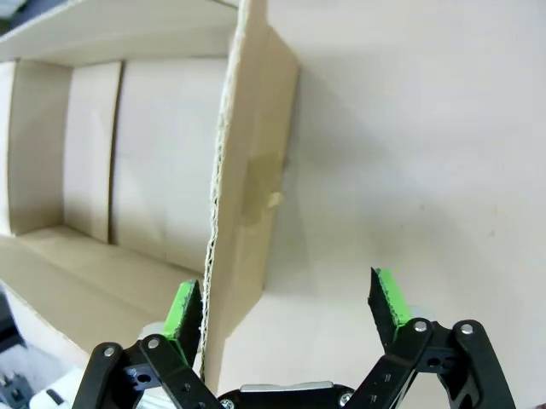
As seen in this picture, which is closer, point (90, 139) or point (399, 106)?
point (399, 106)

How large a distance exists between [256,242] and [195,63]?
0.207m

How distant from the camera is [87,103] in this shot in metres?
0.371

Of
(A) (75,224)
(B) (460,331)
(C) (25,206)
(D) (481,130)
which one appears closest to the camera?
(B) (460,331)

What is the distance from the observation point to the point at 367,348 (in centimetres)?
30.4

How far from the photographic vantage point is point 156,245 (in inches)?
14.32

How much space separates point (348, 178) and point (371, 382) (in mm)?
229

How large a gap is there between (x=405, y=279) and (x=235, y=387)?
26.1 cm

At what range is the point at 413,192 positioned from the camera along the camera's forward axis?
0.880 feet

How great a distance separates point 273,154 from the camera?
0.881 feet

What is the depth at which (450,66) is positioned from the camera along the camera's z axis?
0.238 metres

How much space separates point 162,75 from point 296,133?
0.582ft

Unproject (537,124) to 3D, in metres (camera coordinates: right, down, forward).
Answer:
(0.258, -0.084, 0.217)

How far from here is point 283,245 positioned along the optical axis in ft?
1.032

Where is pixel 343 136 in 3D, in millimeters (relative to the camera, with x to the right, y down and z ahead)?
(65, -69, 280)

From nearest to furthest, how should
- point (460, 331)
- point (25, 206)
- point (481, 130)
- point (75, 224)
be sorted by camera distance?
point (460, 331), point (481, 130), point (25, 206), point (75, 224)

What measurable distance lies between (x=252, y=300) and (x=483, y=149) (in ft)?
0.893

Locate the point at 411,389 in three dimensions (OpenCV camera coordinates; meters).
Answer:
(0.161, 0.209, 0.296)

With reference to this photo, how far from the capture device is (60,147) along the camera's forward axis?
38.8 centimetres

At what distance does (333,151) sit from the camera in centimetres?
28.5

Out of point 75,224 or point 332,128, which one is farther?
point 75,224

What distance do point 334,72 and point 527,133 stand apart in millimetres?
202
